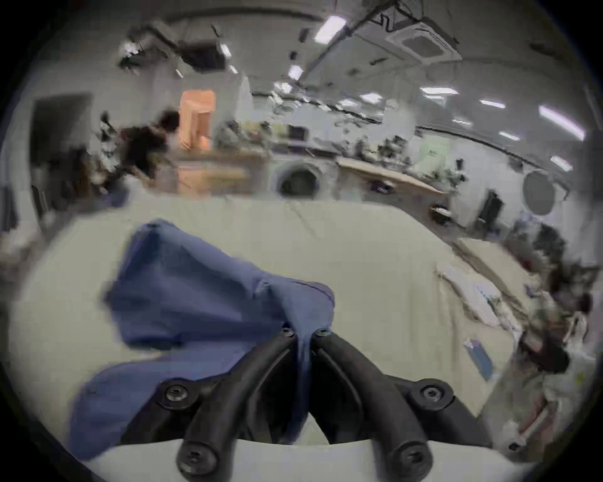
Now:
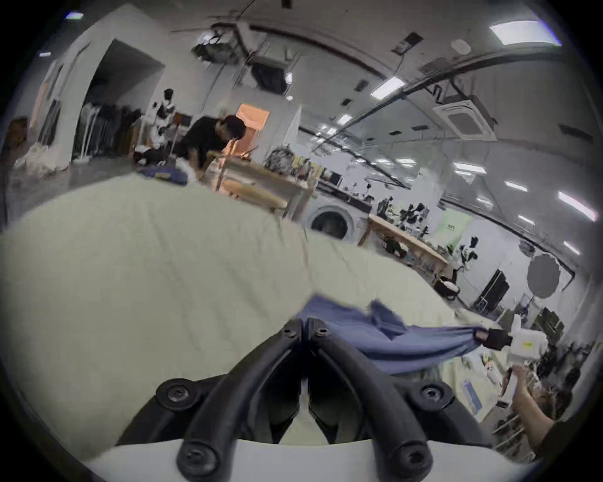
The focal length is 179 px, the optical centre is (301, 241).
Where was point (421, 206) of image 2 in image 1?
[397, 138]
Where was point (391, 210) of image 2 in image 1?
[368, 148]
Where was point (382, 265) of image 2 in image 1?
[362, 214]
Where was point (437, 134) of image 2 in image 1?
[396, 64]
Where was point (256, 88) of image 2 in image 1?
[194, 73]
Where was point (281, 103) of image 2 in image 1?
[224, 77]
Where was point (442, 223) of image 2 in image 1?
[423, 150]
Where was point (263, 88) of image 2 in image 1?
[201, 70]
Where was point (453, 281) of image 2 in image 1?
[447, 206]
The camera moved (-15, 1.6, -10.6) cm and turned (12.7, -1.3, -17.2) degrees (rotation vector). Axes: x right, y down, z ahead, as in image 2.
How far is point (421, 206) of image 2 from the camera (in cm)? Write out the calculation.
Match in image 1: (397, 138)
Lens distortion: too large to triangulate
Depth ≈ 393.1 cm
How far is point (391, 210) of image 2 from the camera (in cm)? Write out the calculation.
Match in image 1: (368, 148)
Lens distortion: too large to triangulate
Depth ≈ 648.4 cm
